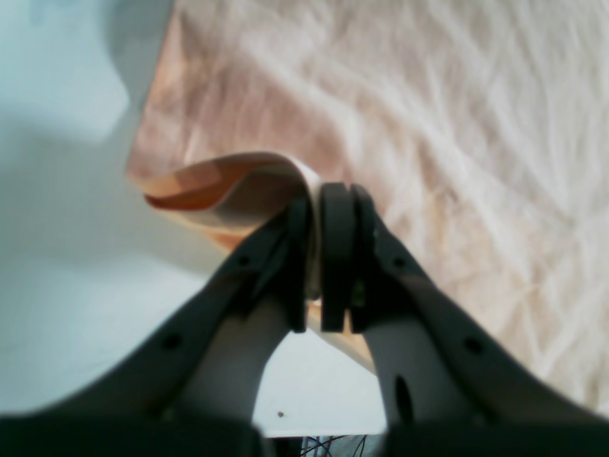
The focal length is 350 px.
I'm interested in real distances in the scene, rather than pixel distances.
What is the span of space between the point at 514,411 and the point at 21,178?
0.165 metres

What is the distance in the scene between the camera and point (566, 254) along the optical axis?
0.705 ft

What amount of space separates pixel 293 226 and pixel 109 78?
10.6cm

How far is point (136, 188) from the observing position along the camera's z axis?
0.463 feet

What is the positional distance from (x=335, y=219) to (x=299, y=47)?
111mm

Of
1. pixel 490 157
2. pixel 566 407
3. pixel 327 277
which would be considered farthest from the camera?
pixel 490 157

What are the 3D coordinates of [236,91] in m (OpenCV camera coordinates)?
(-0.029, -0.060, 0.153)

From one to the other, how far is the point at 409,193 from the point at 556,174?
0.372 ft

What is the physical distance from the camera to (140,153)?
0.467 ft

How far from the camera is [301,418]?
152mm

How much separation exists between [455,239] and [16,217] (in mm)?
196

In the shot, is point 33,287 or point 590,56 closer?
point 33,287

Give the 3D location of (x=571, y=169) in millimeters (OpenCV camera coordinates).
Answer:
(175, -39, 215)

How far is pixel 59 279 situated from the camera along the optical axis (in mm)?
133

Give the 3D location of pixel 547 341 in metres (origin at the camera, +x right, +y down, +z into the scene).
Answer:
(0.154, 0.071, 0.207)

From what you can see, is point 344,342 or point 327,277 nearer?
point 327,277

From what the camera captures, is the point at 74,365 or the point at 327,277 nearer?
the point at 327,277

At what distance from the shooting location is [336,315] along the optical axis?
0.096 m

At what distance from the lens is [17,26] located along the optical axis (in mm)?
134

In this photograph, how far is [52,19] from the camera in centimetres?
13.7

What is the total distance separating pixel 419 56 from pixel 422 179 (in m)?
0.067

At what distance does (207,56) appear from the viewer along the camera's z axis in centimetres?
15.0

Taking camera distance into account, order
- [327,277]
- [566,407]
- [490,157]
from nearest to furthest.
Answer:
1. [566,407]
2. [327,277]
3. [490,157]
